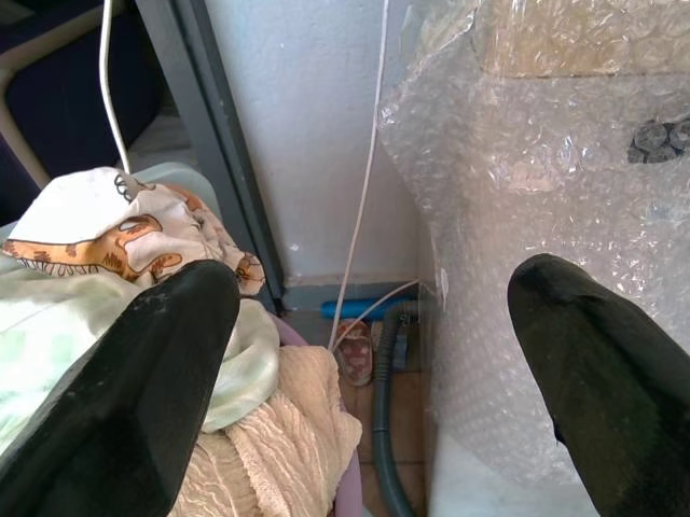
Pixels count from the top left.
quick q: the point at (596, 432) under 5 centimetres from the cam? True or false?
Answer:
False.
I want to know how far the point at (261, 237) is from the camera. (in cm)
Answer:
92.6
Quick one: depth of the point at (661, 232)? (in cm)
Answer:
17.5
